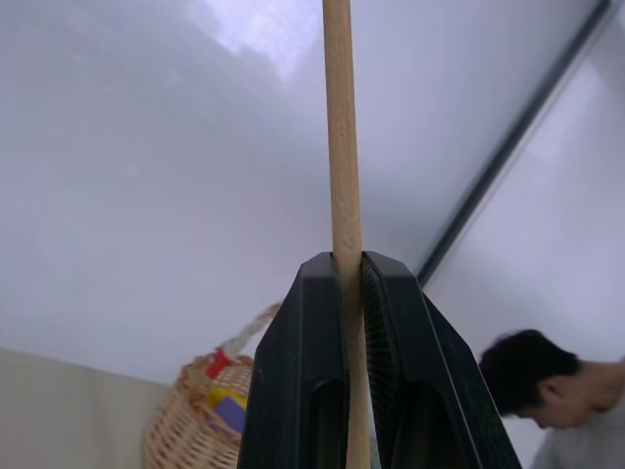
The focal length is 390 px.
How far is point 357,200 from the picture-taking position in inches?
3.90

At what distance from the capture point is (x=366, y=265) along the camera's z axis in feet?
0.296

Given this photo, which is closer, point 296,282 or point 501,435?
point 501,435

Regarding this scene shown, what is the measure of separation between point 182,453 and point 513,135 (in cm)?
97.8

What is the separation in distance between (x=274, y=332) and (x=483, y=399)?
0.114ft

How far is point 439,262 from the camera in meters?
1.010

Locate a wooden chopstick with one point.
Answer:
[342,145]

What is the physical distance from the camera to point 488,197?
965 millimetres

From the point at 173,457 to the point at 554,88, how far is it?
41.29 inches

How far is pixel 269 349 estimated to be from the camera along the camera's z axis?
0.214ft

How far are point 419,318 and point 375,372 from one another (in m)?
0.013

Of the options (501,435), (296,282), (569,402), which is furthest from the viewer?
(569,402)

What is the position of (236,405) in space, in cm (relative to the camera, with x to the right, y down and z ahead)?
(-8.6, 19.5, 44.1)

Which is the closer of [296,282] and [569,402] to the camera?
[296,282]

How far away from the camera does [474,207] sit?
98.2 cm

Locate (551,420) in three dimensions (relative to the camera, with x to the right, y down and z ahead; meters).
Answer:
(0.551, 0.429, 0.890)

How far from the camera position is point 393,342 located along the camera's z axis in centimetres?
6.4

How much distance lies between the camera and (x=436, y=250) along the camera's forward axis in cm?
105.2
